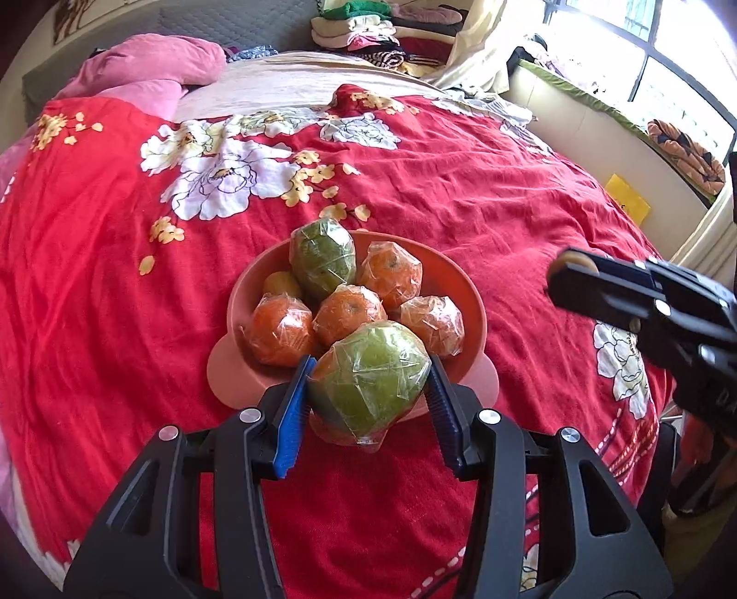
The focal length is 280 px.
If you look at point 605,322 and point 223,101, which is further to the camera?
point 223,101

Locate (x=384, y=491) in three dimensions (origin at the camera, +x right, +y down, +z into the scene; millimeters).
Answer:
(9, 100, 119)

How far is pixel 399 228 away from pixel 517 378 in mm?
145

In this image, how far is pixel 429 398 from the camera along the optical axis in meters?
0.103

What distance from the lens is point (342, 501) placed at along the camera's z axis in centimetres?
11.5

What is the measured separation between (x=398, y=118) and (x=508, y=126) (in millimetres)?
267

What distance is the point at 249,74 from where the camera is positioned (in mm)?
707

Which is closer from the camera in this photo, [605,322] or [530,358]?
[605,322]

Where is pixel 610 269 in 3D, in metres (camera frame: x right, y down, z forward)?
(0.113, -0.012, 0.096)

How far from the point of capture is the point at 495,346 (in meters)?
0.167

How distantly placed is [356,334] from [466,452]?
0.056m

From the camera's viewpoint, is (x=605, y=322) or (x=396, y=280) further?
(x=396, y=280)

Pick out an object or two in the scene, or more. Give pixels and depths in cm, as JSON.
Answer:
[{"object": "salmon-pink plastic fruit bowl", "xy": [470, 304], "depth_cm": 17.4}, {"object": "red flowered bedspread", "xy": [461, 184], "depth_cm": 27.7}]

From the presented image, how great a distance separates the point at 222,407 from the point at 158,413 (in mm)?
44

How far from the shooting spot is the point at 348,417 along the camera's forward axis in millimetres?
89

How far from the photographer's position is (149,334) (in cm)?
13.9

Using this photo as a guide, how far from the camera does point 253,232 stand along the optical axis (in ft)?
0.677

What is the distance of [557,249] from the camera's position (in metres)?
0.239
